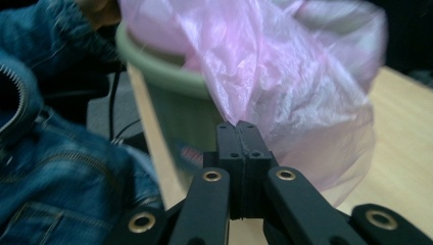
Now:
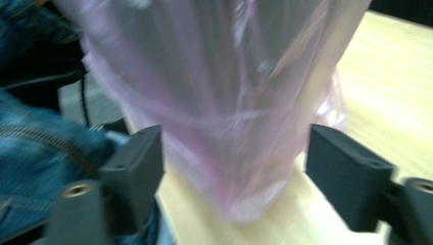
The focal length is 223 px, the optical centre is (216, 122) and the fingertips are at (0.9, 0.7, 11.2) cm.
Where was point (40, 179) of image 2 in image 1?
[84, 196]
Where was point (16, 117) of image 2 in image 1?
[71, 141]
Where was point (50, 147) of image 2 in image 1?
[94, 170]
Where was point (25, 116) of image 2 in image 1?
[74, 139]
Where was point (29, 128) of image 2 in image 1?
[80, 152]
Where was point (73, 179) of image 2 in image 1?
[106, 197]
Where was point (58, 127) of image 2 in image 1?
[97, 150]
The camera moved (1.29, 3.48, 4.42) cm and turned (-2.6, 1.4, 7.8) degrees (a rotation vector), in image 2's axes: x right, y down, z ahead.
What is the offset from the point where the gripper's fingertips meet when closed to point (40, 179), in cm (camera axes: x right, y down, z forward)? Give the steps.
Same point in image 1: (84, 196)
Lens distortion: small
Corrected for the turn = (84, 196) rotated by (2.6, -1.4, -7.8) degrees = (89, 203)
Disparity in x = 89 - 40 = 49 px
Pixels from centre = 89 - 216 = -127 px
Depth = (focal length * move right - pixels from centre * move ahead) / disparity = (223 * 1.29 - (-127) * 4.42) / 49 = (287.67 - (-561.34)) / 49 = 849.01 / 49 = 17.3 cm
Right of the camera: about -13.8 cm
Down from the camera: about 4.5 cm
Offset = (right, down, depth) - fingertips = (-13.8, 4.5, 17.3) - (0.9, 0.7, 11.2) = (-14.7, 3.8, 6.1) cm
Is that point where the fingertips would close? no
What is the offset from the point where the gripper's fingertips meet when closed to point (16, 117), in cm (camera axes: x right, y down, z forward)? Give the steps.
Same point in image 1: (71, 141)
Lens distortion: small
Corrected for the turn = (71, 141) rotated by (2.6, -1.4, -7.8) degrees = (67, 151)
Disparity in x = 67 - 16 = 51 px
Pixels from centre = 67 - 216 = -149 px
Depth = (focal length * move right - pixels from centre * move ahead) / disparity = (223 * 1.29 - (-149) * 4.42) / 51 = (287.67 - (-658.58)) / 51 = 946.25 / 51 = 18.6 cm
Right of the camera = (x - centre x) * depth / focal length = (16 - 216) * 18.6 / 223 = -16.7 cm
Down from the camera = (y - centre y) * depth / focal length = (117 - 122) * 18.6 / 223 = -0.4 cm
Offset = (right, down, depth) - fingertips = (-16.7, -0.4, 18.6) - (0.9, 0.7, 11.2) = (-17.6, -1.1, 7.4) cm
Is that point where the fingertips would close? no
